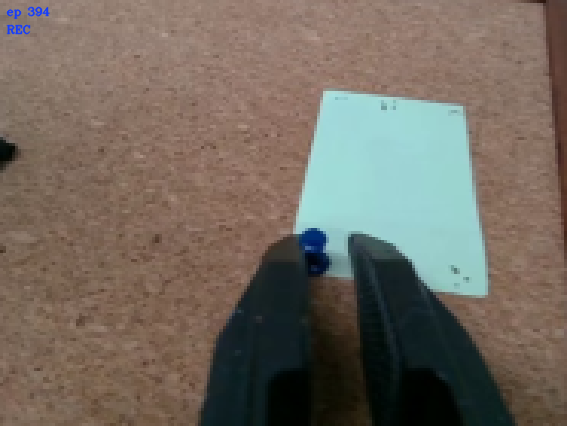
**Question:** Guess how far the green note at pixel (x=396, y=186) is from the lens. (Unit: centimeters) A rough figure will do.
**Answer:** 12

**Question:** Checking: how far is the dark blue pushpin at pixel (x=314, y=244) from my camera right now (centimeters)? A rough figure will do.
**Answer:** 9

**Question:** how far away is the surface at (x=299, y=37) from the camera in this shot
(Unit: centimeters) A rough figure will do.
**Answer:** 17

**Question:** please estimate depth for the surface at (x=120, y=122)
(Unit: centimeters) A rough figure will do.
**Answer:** 14

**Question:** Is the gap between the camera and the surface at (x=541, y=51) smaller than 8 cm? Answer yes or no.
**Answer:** no

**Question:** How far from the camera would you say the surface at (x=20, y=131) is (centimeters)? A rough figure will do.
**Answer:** 14

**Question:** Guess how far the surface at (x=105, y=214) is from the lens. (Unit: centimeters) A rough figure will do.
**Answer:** 12

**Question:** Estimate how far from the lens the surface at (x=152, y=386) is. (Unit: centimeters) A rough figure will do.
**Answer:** 9

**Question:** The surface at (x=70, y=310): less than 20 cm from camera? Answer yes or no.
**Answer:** yes

